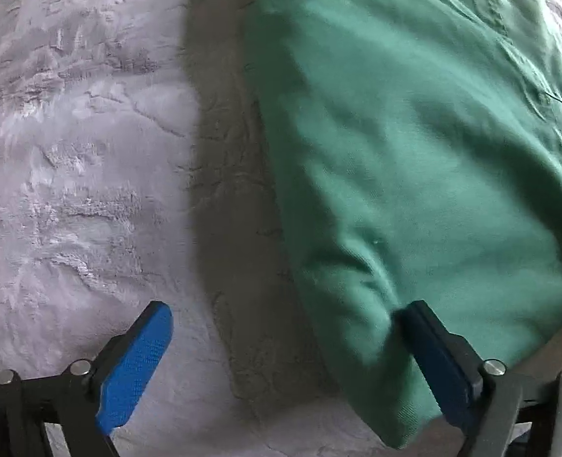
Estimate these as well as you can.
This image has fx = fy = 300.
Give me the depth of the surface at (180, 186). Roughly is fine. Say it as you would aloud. one hundred forty-six millimetres
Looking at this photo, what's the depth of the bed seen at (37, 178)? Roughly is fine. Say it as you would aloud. one hundred thirty-five millimetres
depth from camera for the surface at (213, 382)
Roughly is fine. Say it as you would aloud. one hundred thirty-three millimetres
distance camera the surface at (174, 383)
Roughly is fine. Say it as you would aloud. one hundred thirty-one millimetres
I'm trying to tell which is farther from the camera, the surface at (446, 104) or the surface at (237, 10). the surface at (237, 10)
